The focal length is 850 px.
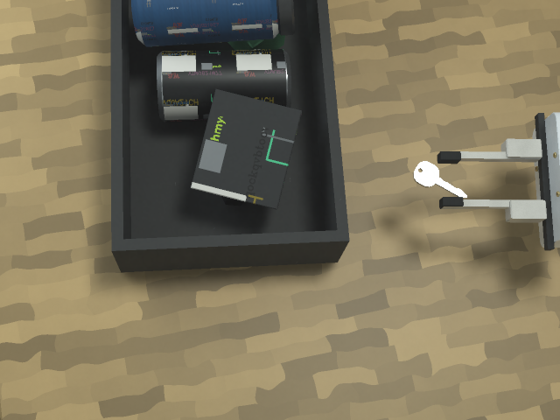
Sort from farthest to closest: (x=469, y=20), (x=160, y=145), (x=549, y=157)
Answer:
1. (x=469, y=20)
2. (x=160, y=145)
3. (x=549, y=157)

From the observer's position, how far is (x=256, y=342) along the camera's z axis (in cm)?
76.4

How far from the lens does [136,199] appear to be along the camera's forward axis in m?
0.794

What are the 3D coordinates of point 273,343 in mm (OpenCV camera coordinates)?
(-6, 121, 765)

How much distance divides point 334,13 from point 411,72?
101mm

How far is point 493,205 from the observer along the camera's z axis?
722 millimetres

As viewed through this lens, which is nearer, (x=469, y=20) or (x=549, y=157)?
(x=549, y=157)

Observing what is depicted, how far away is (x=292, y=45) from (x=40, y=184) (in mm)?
282

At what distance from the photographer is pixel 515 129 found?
848 mm

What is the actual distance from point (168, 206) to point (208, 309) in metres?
0.104

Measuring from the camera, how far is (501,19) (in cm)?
88.7

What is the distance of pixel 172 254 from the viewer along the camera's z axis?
725 millimetres

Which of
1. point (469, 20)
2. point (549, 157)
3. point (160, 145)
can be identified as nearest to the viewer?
point (549, 157)

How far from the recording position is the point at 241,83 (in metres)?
0.768

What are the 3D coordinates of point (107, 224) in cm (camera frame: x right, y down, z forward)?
(-16.0, 1.3, 78.8)

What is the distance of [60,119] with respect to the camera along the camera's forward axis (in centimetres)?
81.6

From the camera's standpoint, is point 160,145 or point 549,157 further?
point 160,145

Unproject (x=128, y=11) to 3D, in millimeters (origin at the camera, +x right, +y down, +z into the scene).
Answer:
(-151, -198, 846)

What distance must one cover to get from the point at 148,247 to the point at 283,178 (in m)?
0.131

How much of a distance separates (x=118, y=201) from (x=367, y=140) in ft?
0.849

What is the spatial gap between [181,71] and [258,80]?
0.229 ft

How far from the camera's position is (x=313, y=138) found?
2.710 feet
